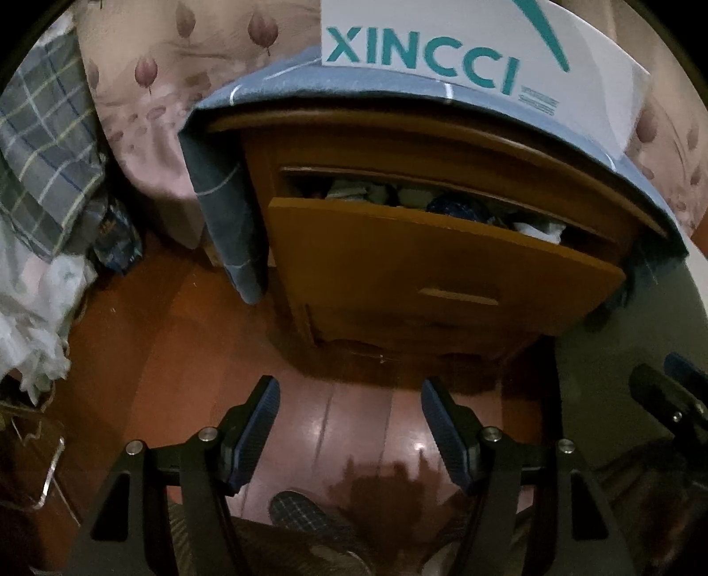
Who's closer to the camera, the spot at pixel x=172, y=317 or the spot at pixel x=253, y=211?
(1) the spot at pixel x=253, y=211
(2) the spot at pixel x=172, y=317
(1)
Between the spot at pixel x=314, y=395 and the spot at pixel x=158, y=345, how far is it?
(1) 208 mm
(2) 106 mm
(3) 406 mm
(3)
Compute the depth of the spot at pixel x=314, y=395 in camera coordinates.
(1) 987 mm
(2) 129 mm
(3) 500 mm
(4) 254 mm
(3)
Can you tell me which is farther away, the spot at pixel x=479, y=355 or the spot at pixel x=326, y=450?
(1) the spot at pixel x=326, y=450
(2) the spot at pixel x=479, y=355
(2)
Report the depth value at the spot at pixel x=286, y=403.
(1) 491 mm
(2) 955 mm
(1)
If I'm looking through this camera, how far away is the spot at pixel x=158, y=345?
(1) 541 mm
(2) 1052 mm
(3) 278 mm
(1)
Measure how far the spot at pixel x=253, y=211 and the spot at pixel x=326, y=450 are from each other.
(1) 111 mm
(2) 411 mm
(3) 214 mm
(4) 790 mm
(2)
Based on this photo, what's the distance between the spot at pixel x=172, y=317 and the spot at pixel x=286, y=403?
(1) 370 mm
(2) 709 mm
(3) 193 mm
(1)
